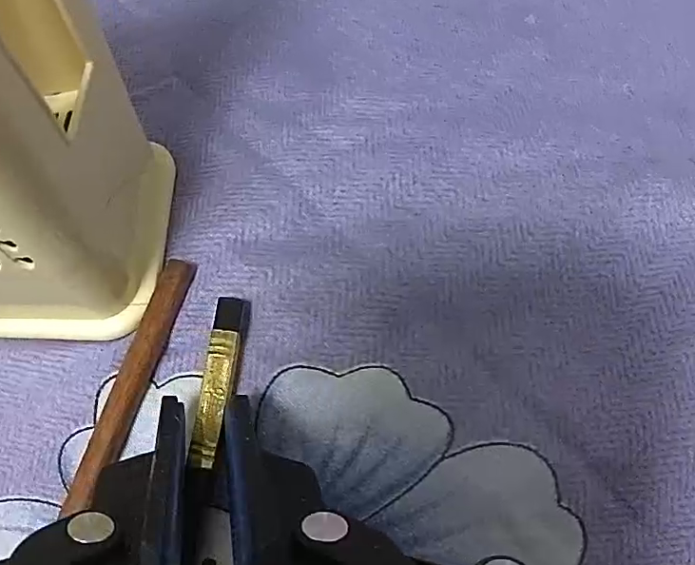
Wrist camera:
Pixel x=530, y=252 appears at a camera distance of 142 millimeters.
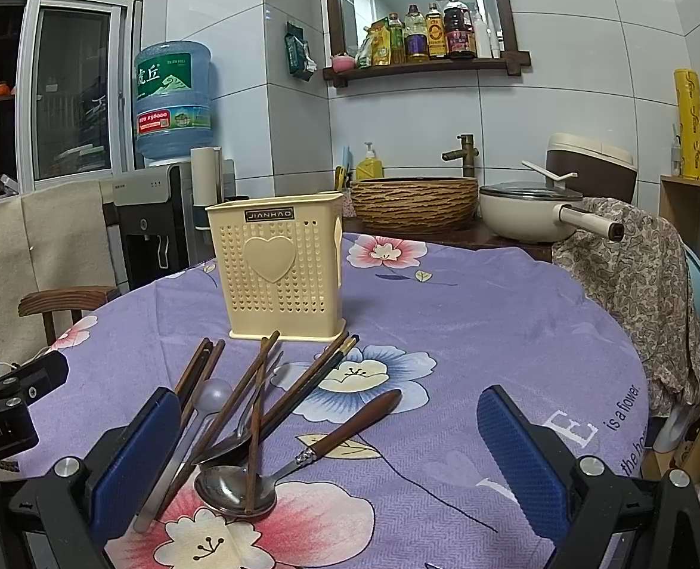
Pixel x=228, y=129 appears at a camera distance of 1102 millimeters.
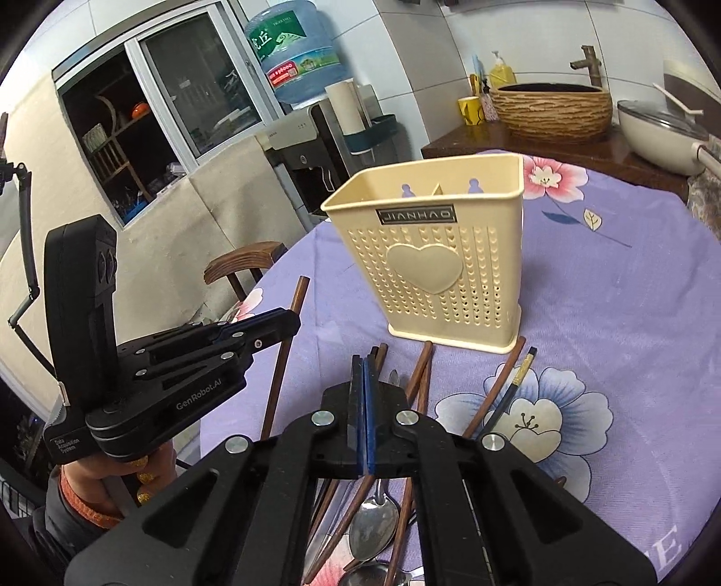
Pixel x=564, y=222 appears at a camera distance of 301 millimeters.
